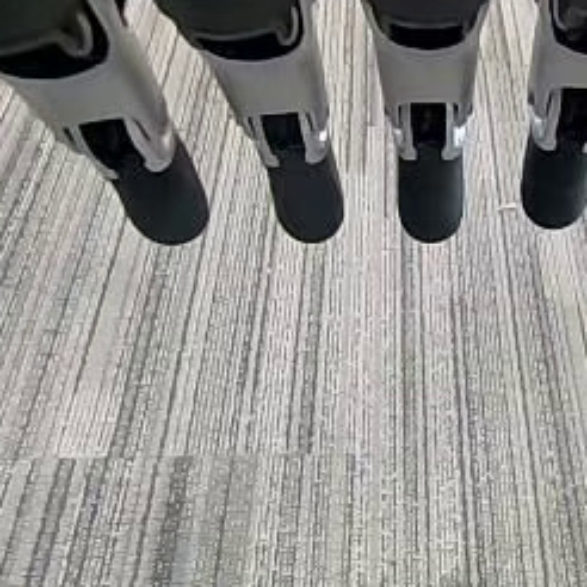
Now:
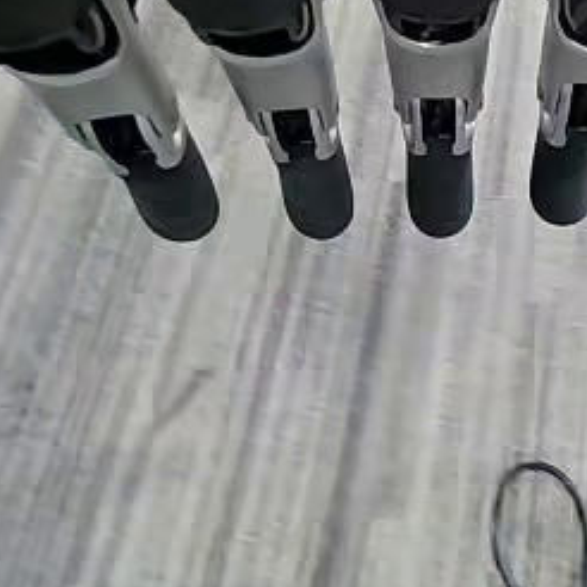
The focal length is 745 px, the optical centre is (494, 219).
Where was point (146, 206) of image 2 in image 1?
on the gripper
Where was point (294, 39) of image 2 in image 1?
on the gripper
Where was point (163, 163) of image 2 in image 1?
on the gripper
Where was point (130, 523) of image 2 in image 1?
out of view
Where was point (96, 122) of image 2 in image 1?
on the gripper
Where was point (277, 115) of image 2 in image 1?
on the gripper
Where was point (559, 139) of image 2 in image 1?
on the gripper
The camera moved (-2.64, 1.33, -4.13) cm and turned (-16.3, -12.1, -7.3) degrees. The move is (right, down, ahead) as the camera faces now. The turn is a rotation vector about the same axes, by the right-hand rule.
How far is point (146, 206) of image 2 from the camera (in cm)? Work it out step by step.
Same point in image 1: it moves with the camera, so can't triangulate
Estimated depth ≈ 14.4 cm
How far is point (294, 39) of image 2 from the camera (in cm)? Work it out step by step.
Same point in image 1: it moves with the camera, so can't triangulate
Estimated depth ≈ 10.2 cm
